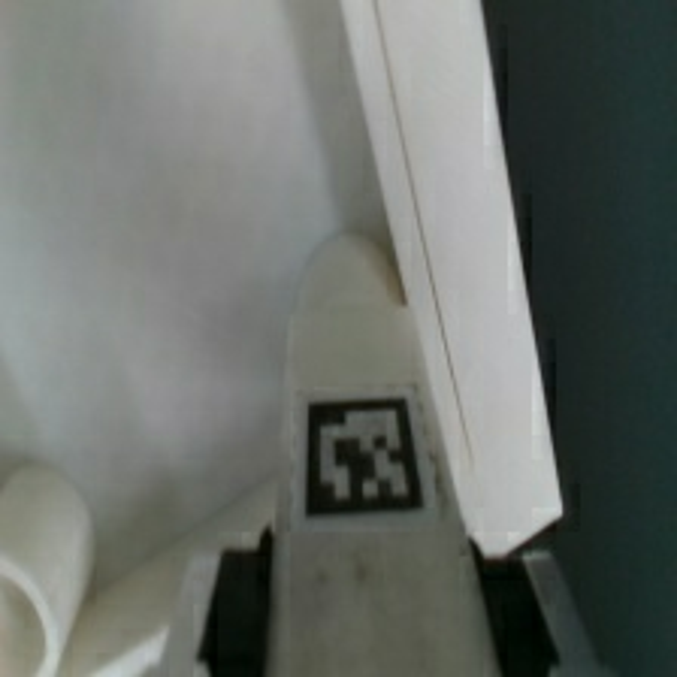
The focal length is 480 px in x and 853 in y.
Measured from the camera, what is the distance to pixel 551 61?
0.437 ft

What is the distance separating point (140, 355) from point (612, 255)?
149 mm

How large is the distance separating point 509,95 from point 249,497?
0.110 m

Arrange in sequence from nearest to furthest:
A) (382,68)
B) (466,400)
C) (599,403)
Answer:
(382,68)
(466,400)
(599,403)

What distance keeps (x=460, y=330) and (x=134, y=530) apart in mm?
120

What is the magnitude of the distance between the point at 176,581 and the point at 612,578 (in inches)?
6.13

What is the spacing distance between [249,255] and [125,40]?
0.047 m

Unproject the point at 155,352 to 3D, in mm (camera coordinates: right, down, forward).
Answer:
(-60, 3, 153)

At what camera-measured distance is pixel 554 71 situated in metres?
0.134

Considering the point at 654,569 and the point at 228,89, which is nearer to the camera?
the point at 228,89

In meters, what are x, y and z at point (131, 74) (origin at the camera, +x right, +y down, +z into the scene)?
(-0.059, -0.040, 0.133)

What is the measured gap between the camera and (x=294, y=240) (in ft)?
0.474

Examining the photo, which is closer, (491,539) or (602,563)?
(491,539)

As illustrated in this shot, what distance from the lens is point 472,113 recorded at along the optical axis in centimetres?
11.2

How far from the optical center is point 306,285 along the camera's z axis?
14.1cm

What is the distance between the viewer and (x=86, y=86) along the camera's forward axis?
5.27 inches

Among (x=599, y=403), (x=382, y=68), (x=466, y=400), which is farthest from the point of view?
(x=599, y=403)

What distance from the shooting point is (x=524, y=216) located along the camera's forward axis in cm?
14.4

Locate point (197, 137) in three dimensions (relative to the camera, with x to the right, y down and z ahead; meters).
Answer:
(-0.042, -0.032, 0.137)

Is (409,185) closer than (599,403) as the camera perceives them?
Yes

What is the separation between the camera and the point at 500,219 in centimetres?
11.8

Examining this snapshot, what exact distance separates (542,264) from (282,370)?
0.084 metres

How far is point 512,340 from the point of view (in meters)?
0.126
